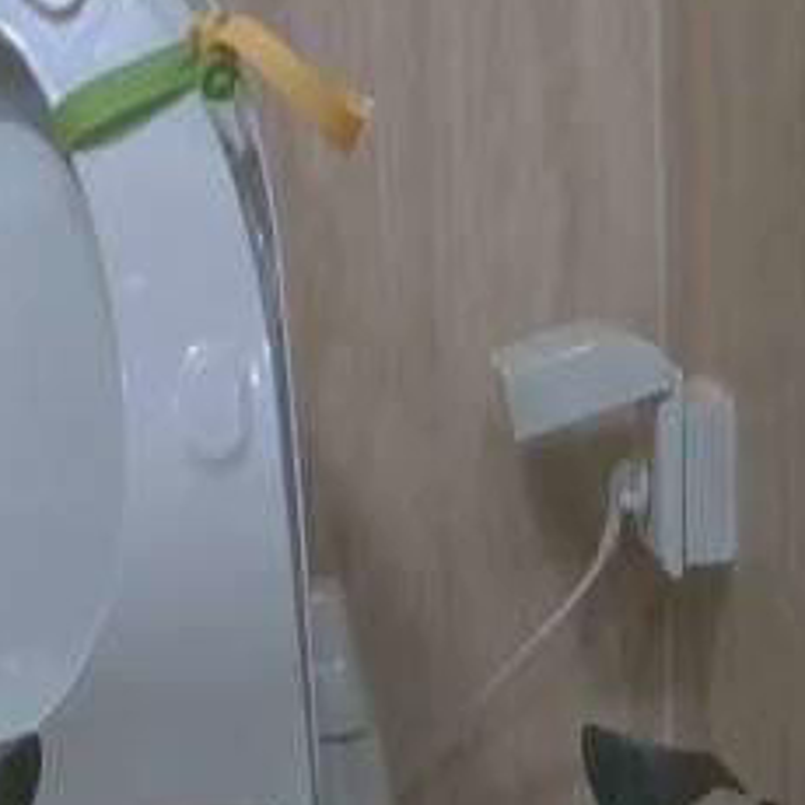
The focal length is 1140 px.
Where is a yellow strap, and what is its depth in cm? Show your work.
Location: (236, 36)
Opposite edges: (197, 19), (361, 127)
Apparent size = √((361 - 197)² + (127 - 19)²) = 196 px
Real size ≈ 9.7 cm
Distance = focal length × real size / apparent size = 1140 × 9.7 / 196 = 56.4 cm
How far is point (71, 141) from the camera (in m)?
0.610
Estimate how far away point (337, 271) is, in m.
0.913
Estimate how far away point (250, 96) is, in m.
0.601
